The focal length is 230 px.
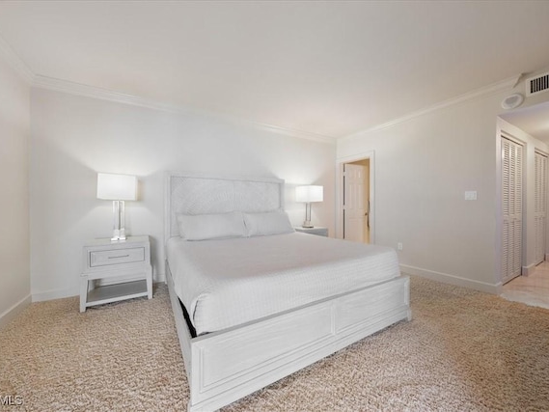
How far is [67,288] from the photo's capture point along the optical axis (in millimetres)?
2477

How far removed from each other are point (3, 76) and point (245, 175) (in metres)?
2.73

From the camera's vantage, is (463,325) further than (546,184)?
No

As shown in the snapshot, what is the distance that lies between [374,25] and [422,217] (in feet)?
8.83

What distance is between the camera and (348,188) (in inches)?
193

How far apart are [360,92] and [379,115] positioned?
36.1 inches

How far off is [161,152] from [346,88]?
2520 mm

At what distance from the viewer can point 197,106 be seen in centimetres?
315

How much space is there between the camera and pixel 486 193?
285 cm

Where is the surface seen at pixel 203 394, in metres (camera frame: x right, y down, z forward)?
(-0.36, 0.94, 1.11)

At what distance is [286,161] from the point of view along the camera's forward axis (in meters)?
4.17

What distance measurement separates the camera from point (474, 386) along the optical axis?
1.38m

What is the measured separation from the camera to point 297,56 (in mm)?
2149

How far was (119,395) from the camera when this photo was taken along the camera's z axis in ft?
4.02

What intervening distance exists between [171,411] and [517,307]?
10.8 ft

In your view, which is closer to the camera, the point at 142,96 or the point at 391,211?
the point at 142,96

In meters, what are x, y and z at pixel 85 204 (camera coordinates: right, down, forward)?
(-2.24, -0.02, 2.56)

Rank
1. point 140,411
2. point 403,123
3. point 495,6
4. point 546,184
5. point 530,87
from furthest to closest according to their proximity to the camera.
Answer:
point 546,184 > point 403,123 > point 530,87 > point 495,6 > point 140,411

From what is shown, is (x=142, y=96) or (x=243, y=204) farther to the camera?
(x=243, y=204)

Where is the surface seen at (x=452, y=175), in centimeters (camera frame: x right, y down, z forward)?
(237, -42, 315)

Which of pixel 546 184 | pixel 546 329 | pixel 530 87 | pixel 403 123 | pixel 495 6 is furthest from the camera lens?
pixel 546 184

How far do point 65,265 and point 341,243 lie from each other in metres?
3.11

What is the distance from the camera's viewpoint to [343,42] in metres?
1.98
